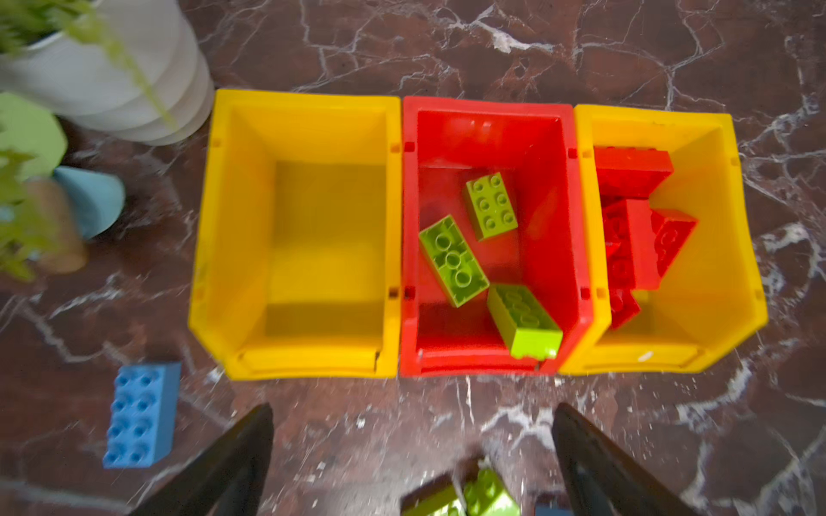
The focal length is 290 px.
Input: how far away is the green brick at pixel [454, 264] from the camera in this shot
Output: 24cm.
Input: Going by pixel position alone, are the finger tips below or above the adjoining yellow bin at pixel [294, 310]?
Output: Below.
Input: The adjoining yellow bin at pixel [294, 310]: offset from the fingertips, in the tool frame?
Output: Left 10cm, then down 6cm, then forward 14cm.
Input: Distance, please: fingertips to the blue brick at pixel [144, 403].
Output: 23cm.
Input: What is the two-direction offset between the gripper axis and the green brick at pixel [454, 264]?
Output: Right 4cm, then down 3cm.
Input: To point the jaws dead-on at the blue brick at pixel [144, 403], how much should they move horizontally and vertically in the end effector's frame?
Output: Left 19cm, then down 10cm.
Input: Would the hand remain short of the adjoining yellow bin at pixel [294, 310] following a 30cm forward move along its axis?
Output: No.
